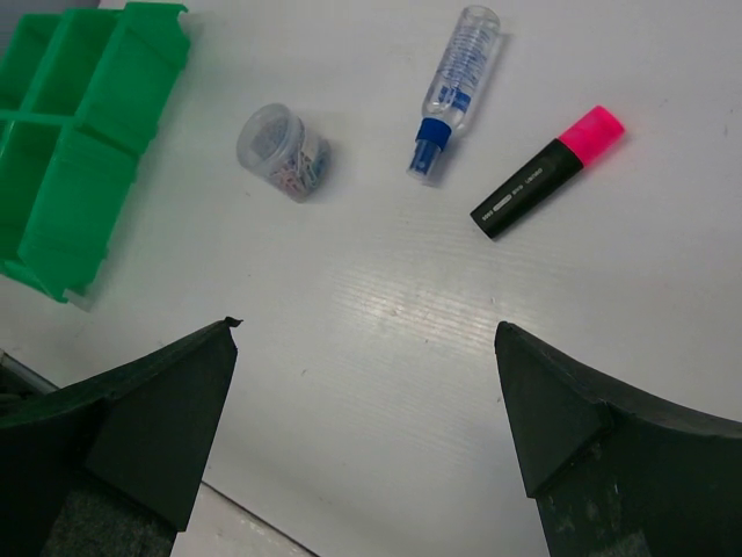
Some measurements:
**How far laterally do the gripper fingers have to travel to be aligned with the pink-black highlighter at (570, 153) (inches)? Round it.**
right by 5

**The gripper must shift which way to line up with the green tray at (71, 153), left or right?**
left

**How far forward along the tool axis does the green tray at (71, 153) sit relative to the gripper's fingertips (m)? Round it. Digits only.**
0.29

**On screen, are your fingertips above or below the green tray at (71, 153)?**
below

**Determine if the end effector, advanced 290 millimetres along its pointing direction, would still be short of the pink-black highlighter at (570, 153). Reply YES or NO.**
NO

